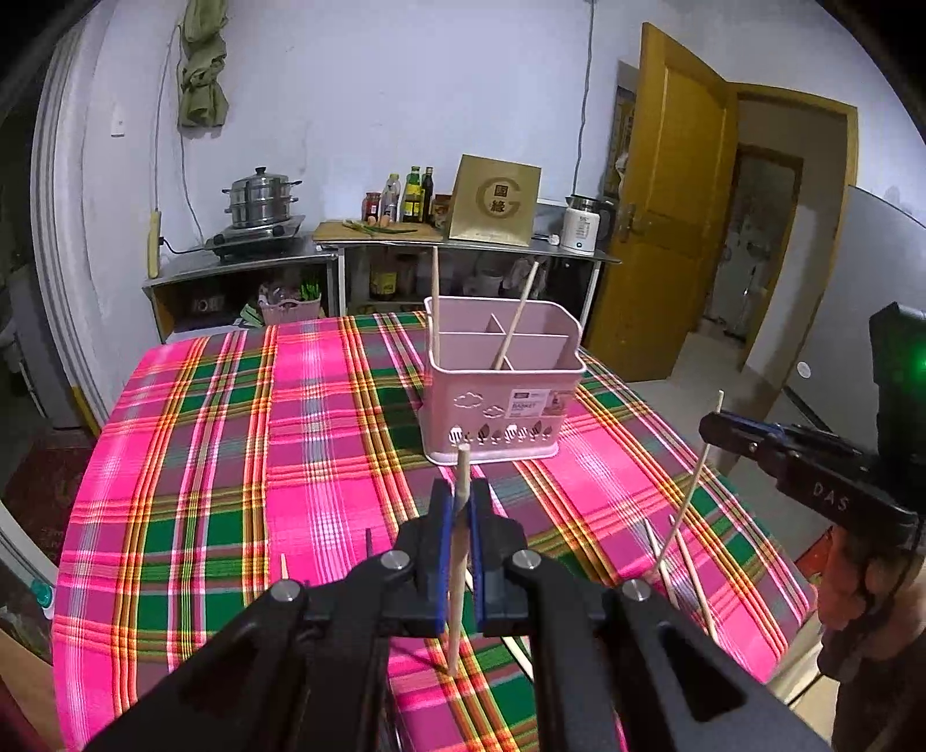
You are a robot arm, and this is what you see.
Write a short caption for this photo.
Gripper holding a chopstick over a plaid-covered table
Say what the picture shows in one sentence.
Two black grippers hold thin wooden sticks at a plaid-covered table where a pink basket already contains a couple of sticks.
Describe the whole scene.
A black gripper holds a wooden stick upright above a table covered in a bright plaid cloth, with more sticks lying on it and a pink divided basket standing near the far side. Behind the table are a counter with a steamer pot, bottles and a gold box, and an open wooden door. A hand on the right holds a second black gripper that is gripping another stick.
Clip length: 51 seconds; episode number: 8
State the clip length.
51 seconds
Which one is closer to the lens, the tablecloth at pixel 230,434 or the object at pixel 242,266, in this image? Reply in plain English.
The tablecloth is the nearer one.
